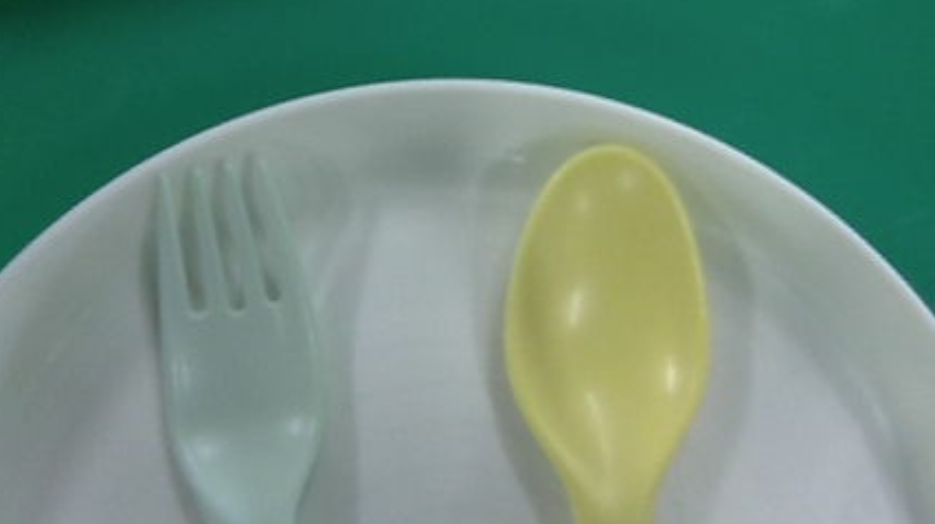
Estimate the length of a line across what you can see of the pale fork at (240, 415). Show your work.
Actual size ≈ 2.5 cm
Edges: (164, 423), (322, 407)
Size in pixels = √((322 - 164)² + (423 - 407)²) = 159 px
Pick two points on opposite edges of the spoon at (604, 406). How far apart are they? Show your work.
Actual size ≈ 2.8 cm
Edges: (521, 406), (696, 406)
Size in pixels = 696 - 521 = 175 px
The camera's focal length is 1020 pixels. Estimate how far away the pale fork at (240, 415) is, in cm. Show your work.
Distance from the camera = focal length × actual size / size in pixels = 1020 × 2.5 / 159 = 16.0 cm
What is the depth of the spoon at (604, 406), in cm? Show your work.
Distance from the camera = focal length × actual size / size in pixels = 1020 × 2.8 / 175 = 16.3 cm
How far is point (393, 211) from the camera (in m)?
0.17
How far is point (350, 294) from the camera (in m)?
0.17
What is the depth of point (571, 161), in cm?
16.7
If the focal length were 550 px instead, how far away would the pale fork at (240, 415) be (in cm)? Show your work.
Distance from the camera = focal length × actual size / size in pixels = 550 × 2.5 / 159 = 8.6 cm
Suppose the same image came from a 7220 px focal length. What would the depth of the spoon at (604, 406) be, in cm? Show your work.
Distance from the camera = focal length × actual size / size in pixels = 7220 × 2.8 / 175 = 115.5 cm
